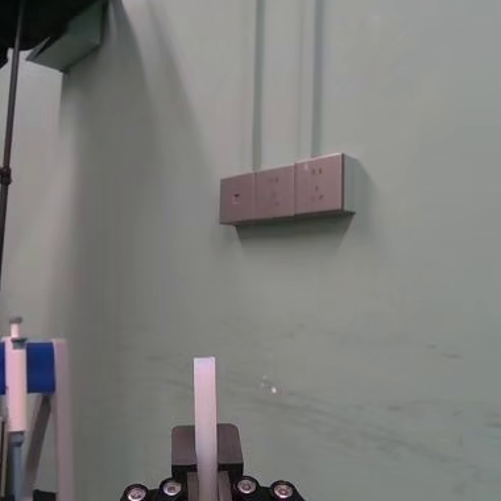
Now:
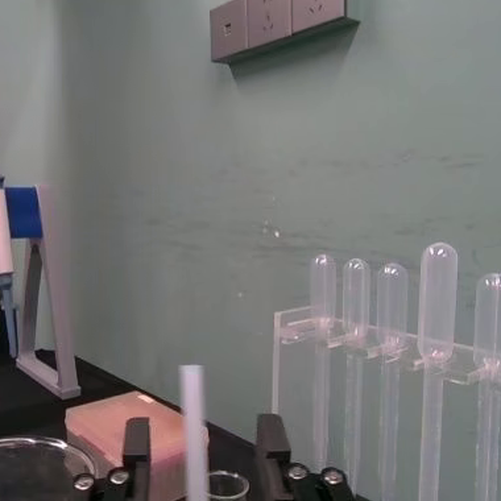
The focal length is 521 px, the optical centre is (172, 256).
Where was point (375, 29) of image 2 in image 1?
[368, 221]
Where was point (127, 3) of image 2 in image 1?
[143, 154]
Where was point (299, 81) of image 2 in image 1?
[300, 253]
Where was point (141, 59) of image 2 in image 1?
[153, 206]
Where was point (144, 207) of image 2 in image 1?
[145, 342]
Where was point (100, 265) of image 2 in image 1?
[97, 391]
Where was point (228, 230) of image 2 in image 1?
[227, 378]
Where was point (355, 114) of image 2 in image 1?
[350, 291]
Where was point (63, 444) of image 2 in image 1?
out of view
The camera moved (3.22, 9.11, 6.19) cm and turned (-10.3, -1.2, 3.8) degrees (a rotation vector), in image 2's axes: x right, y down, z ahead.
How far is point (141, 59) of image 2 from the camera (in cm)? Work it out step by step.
Match in image 1: (153, 206)
Lens distortion: small
Without the rotation = (153, 206) rotated by (10.3, 1.2, -3.8) degrees = (157, 110)
Parallax in y = 110 - 59 = 51 px
Pixels from centre = 110 - 256 = -146 px
Depth = (focal length * move down - pixels from centre * move ahead) / parallax = (521 * 9.11 - (-146) * 6.19) / 51 = (4746.31 - (-903.74)) / 51 = 5650.05 / 51 = 110.8 cm
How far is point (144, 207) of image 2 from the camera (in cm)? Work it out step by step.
Match in image 1: (145, 342)
Lens distortion: small
Without the rotation = (145, 342) rotated by (10.3, 1.2, -3.8) degrees = (159, 249)
Parallax in y = 249 - 207 = 42 px
Pixels from centre = 249 - 256 = -7 px
Depth = (focal length * move down - pixels from centre * move ahead) / parallax = (521 * 9.11 - (-7) * 6.19) / 42 = (4746.31 - (-43.33)) / 42 = 4789.64 / 42 = 114.0 cm
